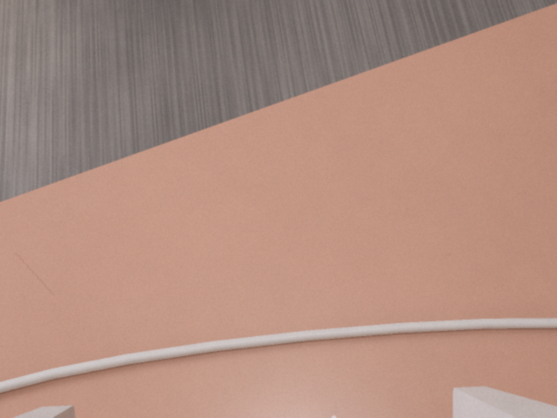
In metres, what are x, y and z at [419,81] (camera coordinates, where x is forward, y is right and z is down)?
(0.259, 0.053, -0.048)

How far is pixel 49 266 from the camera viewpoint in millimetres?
223

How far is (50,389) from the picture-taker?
207 millimetres

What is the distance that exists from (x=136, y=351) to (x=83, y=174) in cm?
6.6

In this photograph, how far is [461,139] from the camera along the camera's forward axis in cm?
24.8

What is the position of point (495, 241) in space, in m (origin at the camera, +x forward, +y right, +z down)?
(0.231, 0.072, 0.011)

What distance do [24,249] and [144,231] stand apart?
1.55 inches

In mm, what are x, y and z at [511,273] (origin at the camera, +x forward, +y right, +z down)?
(227, 76, 21)

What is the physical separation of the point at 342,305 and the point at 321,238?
2.4 cm

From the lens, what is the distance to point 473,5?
10.88 inches

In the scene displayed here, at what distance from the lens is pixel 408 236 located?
231mm

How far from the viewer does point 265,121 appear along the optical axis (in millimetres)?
249

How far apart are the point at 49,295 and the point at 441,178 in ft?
0.45

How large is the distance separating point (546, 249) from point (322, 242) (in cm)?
7.4

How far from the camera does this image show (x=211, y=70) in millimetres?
259

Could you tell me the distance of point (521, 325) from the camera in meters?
0.22

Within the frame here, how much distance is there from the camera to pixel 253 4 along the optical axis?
27.4 centimetres
